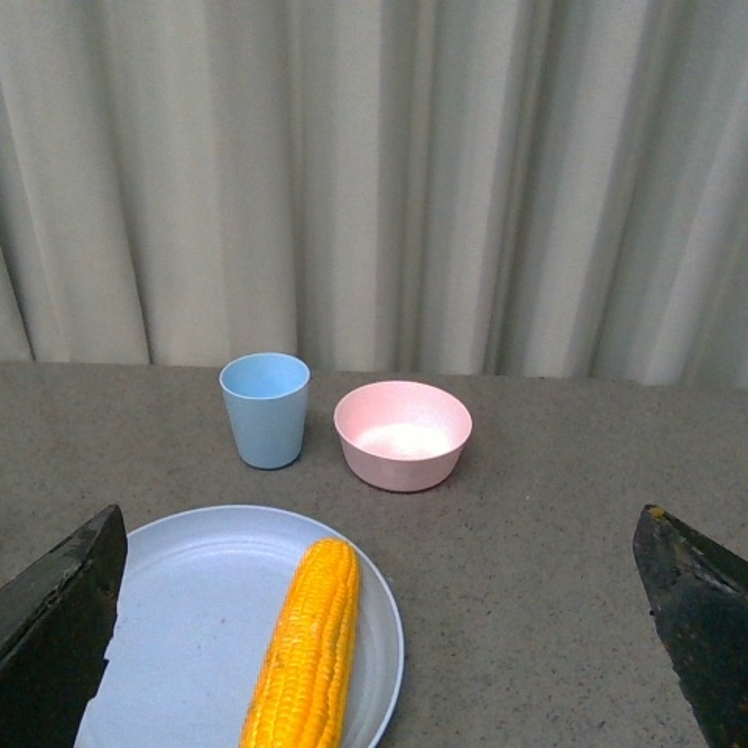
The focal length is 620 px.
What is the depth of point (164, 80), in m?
0.57
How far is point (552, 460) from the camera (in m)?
0.56
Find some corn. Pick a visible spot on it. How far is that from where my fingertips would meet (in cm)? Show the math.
Where the fingertips would meet: at (365, 520), depth ≈ 10.0 cm
Corn: at (296, 709), depth ≈ 30.6 cm
Ahead = object depth − fingertip depth = 30.6 − 10.0 = 20.6 cm
Right of the fingertips ≈ -1.8 cm
Down from the fingertips ≈ 14.1 cm
Distance = √(ahead² + right² + down²) = √(20.6² + (-1.8)² + 14.1²) = 25.0 cm
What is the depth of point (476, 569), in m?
0.45
